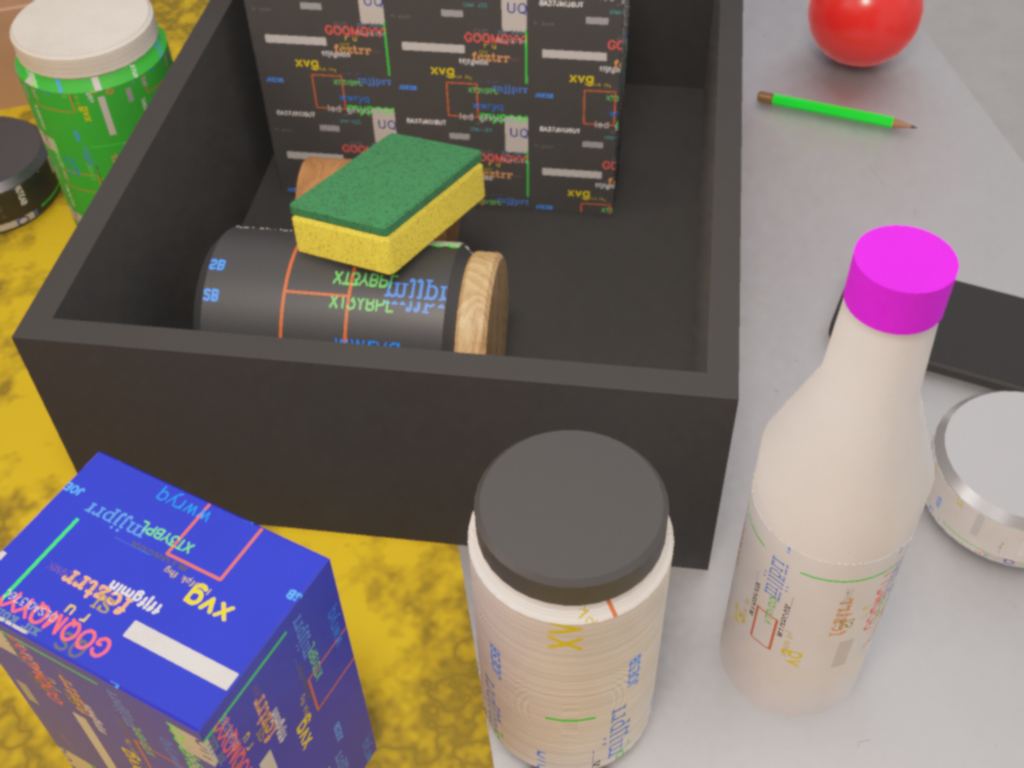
Prompt: Which one is farther, camera-wise: the point at x=576, y=441 or the sponge at x=388, y=202?
Response: The sponge at x=388, y=202

Prompt: which one closer to camera, the pencil at x=831, y=110 or the jar at x=569, y=595?
Response: The jar

Prompt: Can you tell me which is farther away, the point at x=635, y=538 or the point at x=370, y=441?
Response: The point at x=370, y=441

Prompt: Compared with the bottle at x=840, y=485, is the point at x=306, y=152 closer to the camera? (Y/N)
Response: N

Prompt: Estimate the distance that separates the point at x=635, y=538 and the point at x=370, y=441. In cm, please.
Response: 16.0 centimetres

Prompt: Distance of the point at x=285, y=72 from the lens? In cm, please.
Response: 67.2 centimetres

Prompt: Depth-wise, the point at x=679, y=207 or the point at x=207, y=626: which comes first?
Response: The point at x=207, y=626

